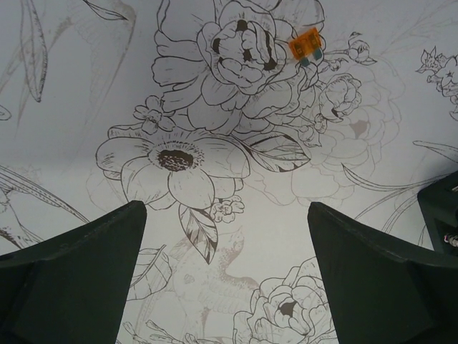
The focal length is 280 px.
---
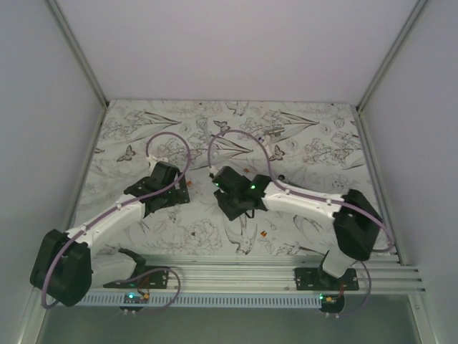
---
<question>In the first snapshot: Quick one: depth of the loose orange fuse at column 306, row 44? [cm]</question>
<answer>17.4 centimetres.</answer>
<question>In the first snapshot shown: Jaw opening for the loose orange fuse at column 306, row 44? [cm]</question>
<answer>1.9 centimetres.</answer>
